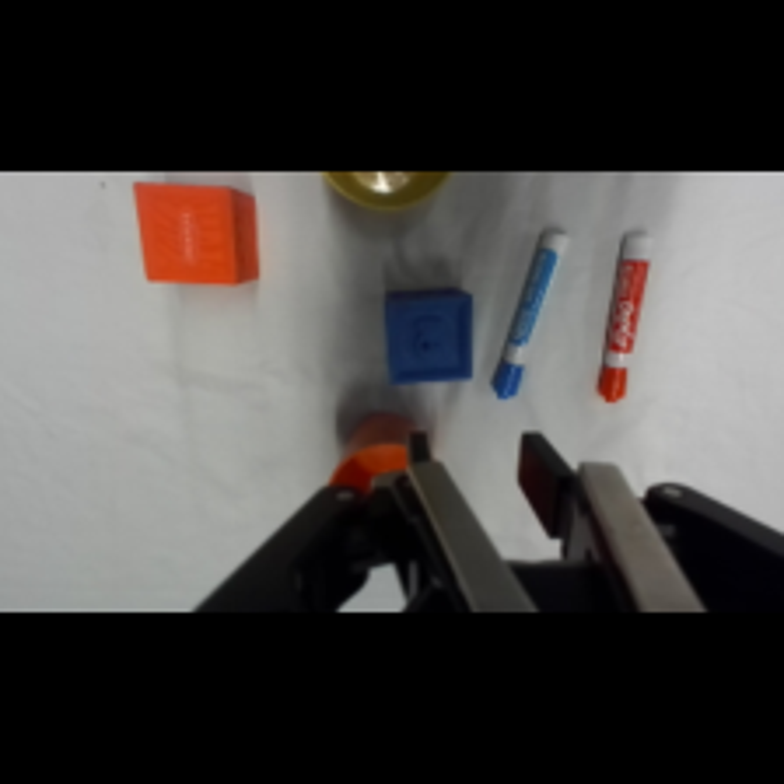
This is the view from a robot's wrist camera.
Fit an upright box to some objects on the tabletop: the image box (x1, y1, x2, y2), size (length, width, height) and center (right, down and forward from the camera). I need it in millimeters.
- orange cube: [133, 182, 259, 284]; [59, 56, 52]; [-122, -102, 283] mm

